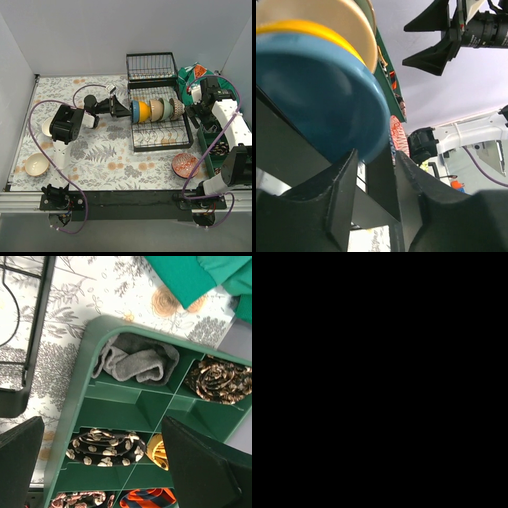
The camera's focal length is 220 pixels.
| the green tray at (120,406) sideways distance from gripper | right by 1 in |
| the green tray at (120,406) distance along gripper axis | 4 in |
